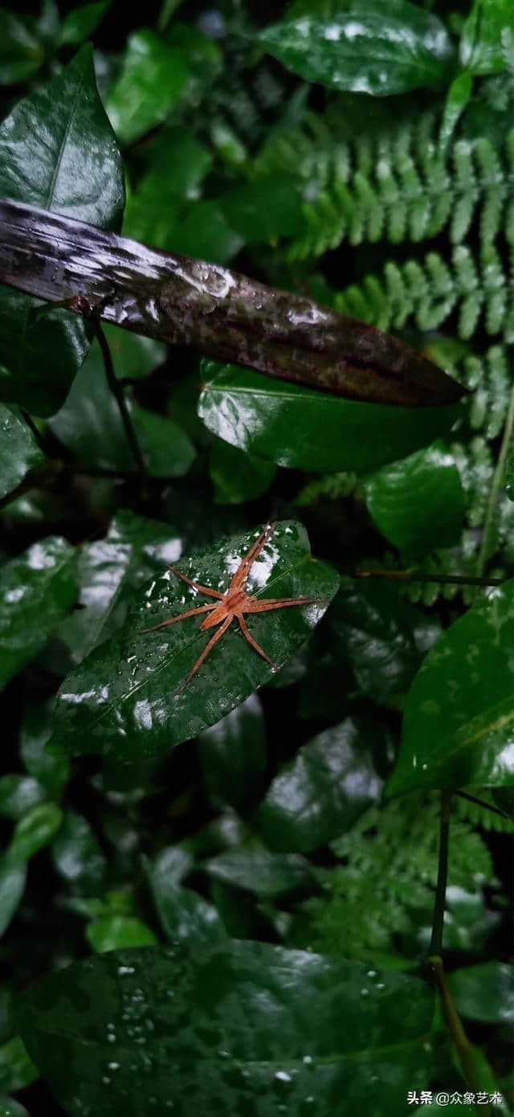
**The spider @ column 231, row 604: how wide, in centimeters? Use a full sentence.**
The spider @ column 231, row 604 is roughly 4.0cm across.

